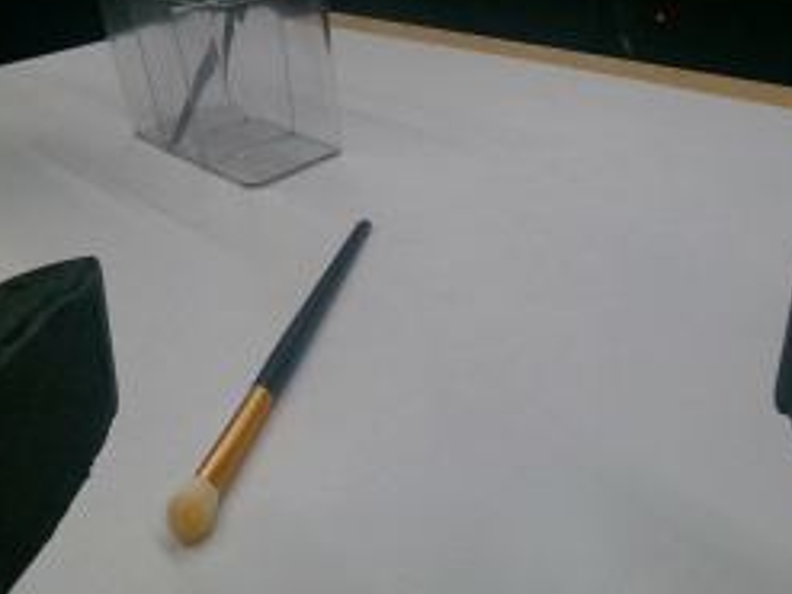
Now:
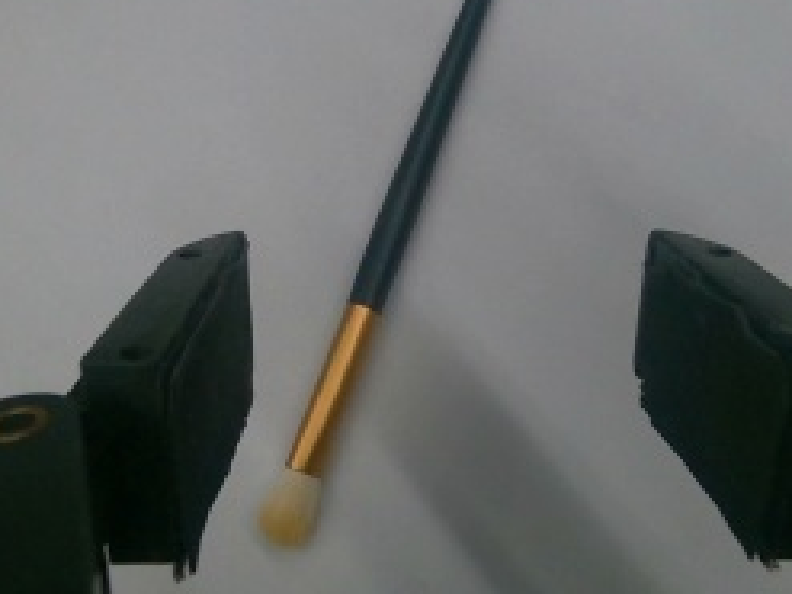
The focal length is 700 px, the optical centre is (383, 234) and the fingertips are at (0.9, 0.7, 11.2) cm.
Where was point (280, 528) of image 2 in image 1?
[187, 520]
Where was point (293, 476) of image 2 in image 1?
[201, 482]
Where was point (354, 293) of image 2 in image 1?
[257, 381]
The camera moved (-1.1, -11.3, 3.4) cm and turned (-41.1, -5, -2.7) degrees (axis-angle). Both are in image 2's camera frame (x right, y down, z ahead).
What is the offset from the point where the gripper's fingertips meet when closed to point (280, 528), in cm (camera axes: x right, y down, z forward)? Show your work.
Match in image 1: (187, 520)
Lens distortion: small
With the camera's turn undone = (187, 520) rotated by (41.1, 5, 2.7) degrees = (256, -14)
Parallax in y = -14 - 528 = -542 px
Pixels from centre = -14 - 234 = -248 px
Depth = (focal length · move down - pixels from centre · move ahead) / parallax = (700 · (-11.3) - (-248) · 3.4) / (-542) = (-7910 - (-843.2)) / (-542) = -7066.8 / (-542) = 13.0 cm
Right of the camera = (x - centre x) · depth / focal length = (280 - 383) · 13.0 / 700 = -1.9 cm
Down from the camera = (y - centre y) · depth / focal length = (528 - 234) · 13.0 / 700 = 5.5 cm
Offset = (right, down, depth) - fingertips = (-1.9, 5.5, 13.0) - (0.9, 0.7, 11.2) = (-2.8, 4.8, 1.8) cm
Between the fingers? no
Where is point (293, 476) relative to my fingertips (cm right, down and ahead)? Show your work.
Match in image 1: (201, 482)
Lens distortion: small
With the camera's turn undone = (201, 482) rotated by (41.1, 5, 2.7) degrees = (266, -51)
Parallax in y = -51 - 476 = -527 px
Pixels from centre = -51 - 234 = -285 px
Depth = (focal length · move down - pixels from centre · move ahead) / parallax = (700 · (-11.3) - (-285) · 3.4) / (-527) = (-7910 - (-969)) / (-527) = -6941 / (-527) = 13.2 cm
Right of the camera = (x - centre x) · depth / focal length = (293 - 383) · 13.2 / 700 = -1.7 cm
Down from the camera = (y - centre y) · depth / focal length = (476 - 234) · 13.2 / 700 = 4.6 cm
Offset = (right, down, depth) - fingertips = (-1.7, 4.6, 13.2) - (0.9, 0.7, 11.2) = (-2.6, 3.9, 2.0) cm
Between the fingers? no
